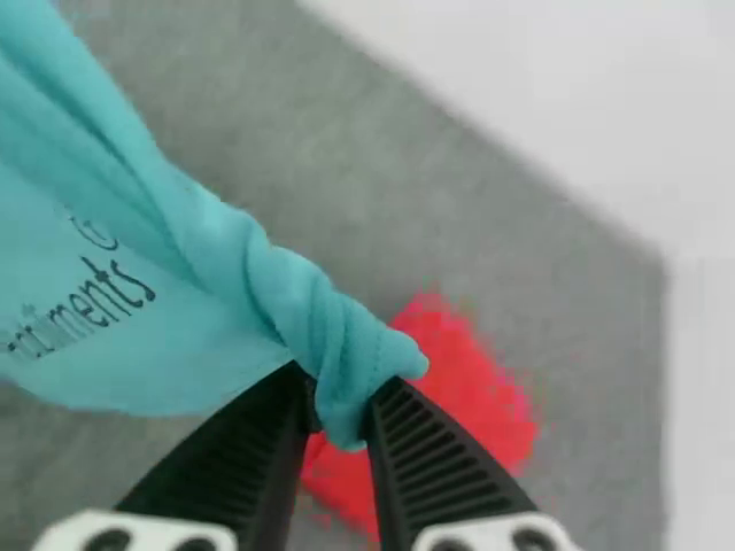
As seen in the photo, which lies farther from the camera: the red cloth seen at x=465, y=379 or the spot at x=416, y=479?
A: the spot at x=416, y=479
B: the red cloth seen at x=465, y=379
Answer: B
Checking: how far is the spot at x=703, y=88 from my camera right now?
A: 10 inches
B: 19 inches
C: 69 inches
D: 36 inches
Answer: B
Estimate the camera's range to the spot at x=618, y=109.
A: 31 inches
B: 47 inches
C: 21 inches
Answer: C
Tell me if the spot at x=705, y=352 is beyond 36 inches from the camera.
A: No
B: Yes
Answer: A
Range to the spot at x=590, y=233?
A: 11 inches
B: 34 inches
C: 16 inches
D: 23 inches
Answer: D
camera to the spot at x=213, y=74 distance pls
A: 10 inches
B: 16 inches
Answer: B
How far off is the red cloth seen at x=465, y=379 from the spot at x=590, y=233?
A: 31 inches
B: 15 inches
C: 22 inches
D: 11 inches
Answer: D
Say the depth of the spot at x=693, y=370.
A: 7 inches
B: 13 inches
C: 40 inches
D: 23 inches
Answer: D
